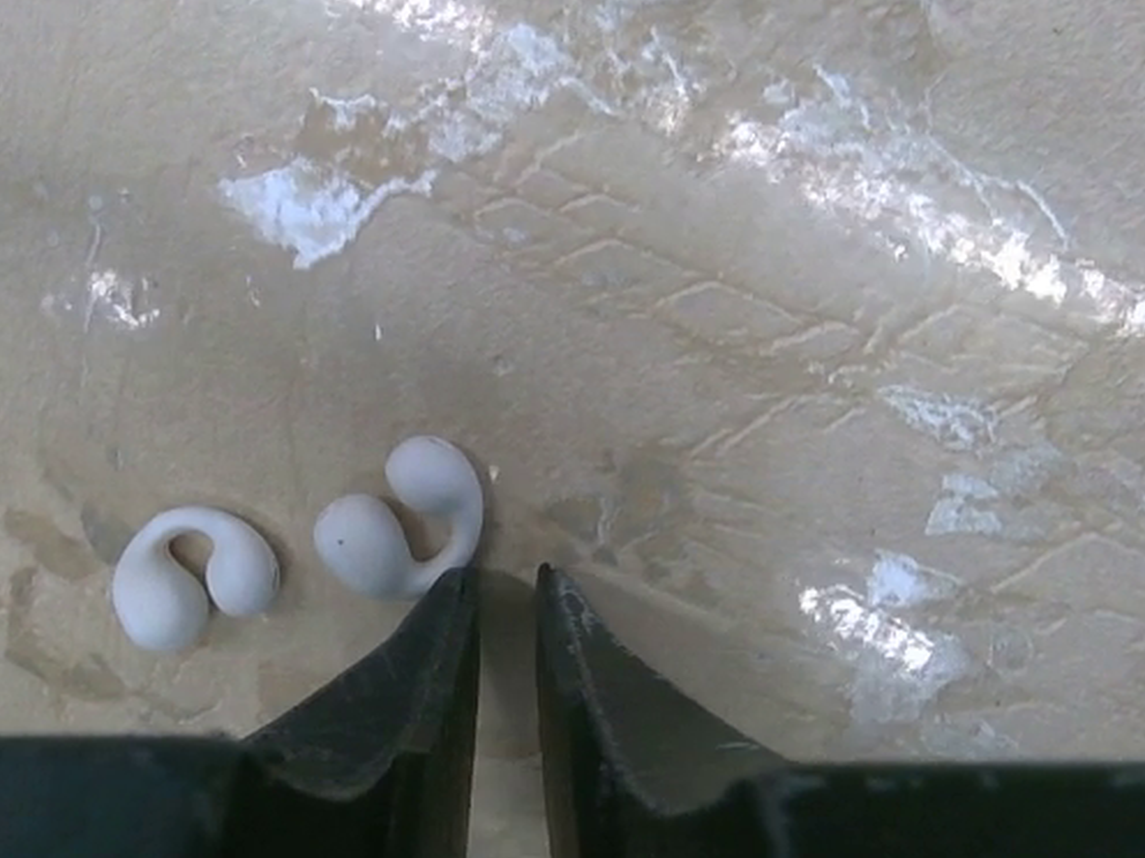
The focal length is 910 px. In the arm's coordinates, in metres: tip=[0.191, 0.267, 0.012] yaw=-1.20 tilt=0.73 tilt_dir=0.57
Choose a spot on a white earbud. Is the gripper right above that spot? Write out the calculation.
White earbud: pixel (363, 547)
Going straight down, the gripper lands at: (506, 585)
Error right in the image: about -0.023 m
Error up in the image: about 0.006 m
Image right, in the arm's axes = (cos(yaw), sin(yaw)) = (cos(-1.20), sin(-1.20)) = (0.362, -0.932)
Image up, in the arm's axes = (-sin(yaw), cos(yaw)) = (0.932, 0.362)
Move = error right * image right + error up * image up = -0.023 * (0.362, -0.932) + 0.006 * (0.932, 0.362) = (-0.003, 0.024) m
Target = tip + move = (0.191, 0.267) + (-0.003, 0.024) = (0.188, 0.291) m
Distance to move = sqrt((-0.003)^2 + 0.024^2) = 0.024 m
Lined up (within 0.02 m)? 0.024 >= 0.02, so no
